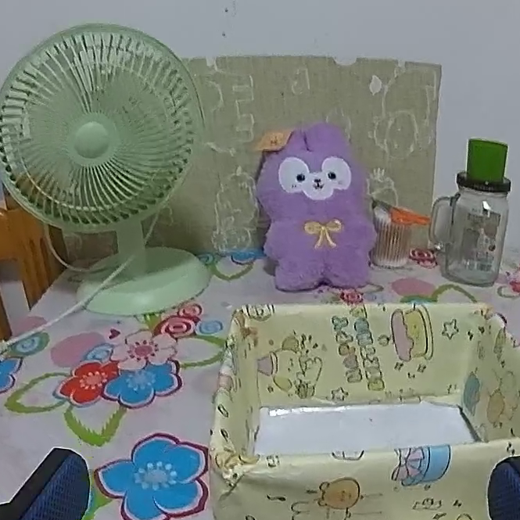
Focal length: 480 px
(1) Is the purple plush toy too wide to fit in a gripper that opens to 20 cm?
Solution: Nope.
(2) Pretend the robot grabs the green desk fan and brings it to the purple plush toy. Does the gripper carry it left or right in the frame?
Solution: Right.
